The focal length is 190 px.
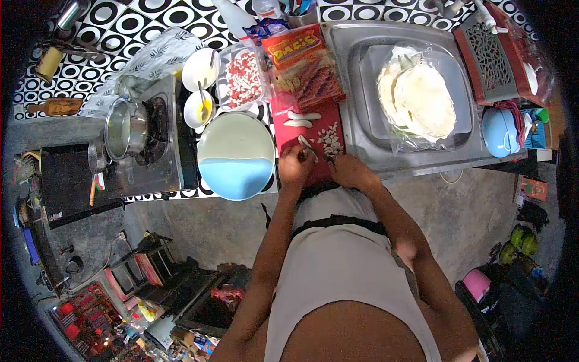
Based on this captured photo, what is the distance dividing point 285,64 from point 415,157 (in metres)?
0.434

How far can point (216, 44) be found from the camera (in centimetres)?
47.3

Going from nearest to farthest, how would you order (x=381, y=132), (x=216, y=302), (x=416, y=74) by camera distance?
1. (x=416, y=74)
2. (x=381, y=132)
3. (x=216, y=302)

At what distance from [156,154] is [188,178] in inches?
5.80

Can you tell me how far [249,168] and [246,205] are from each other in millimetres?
1000

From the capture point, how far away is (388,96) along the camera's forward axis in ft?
1.251

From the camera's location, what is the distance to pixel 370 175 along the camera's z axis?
1.169 feet

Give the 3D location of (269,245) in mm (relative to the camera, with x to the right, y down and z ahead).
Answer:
(-41, 154, 389)

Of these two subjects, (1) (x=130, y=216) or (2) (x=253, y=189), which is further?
(1) (x=130, y=216)

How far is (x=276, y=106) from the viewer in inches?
19.15

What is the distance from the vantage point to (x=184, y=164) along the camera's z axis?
574 mm

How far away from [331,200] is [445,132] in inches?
14.43

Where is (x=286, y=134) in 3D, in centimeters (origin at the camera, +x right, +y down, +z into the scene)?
(-0.5, -11.2, 50.7)

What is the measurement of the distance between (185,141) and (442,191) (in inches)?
65.95

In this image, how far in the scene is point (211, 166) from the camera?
22.02 inches

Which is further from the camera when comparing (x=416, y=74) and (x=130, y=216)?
(x=130, y=216)

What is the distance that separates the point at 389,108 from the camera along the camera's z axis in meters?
0.383

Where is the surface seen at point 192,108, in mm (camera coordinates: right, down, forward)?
(-307, -216, 511)

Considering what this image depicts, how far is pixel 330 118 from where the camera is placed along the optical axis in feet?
1.540

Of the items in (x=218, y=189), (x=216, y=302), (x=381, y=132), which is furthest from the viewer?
(x=216, y=302)

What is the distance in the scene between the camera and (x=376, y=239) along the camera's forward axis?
33.1 centimetres

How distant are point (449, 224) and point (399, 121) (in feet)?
4.733
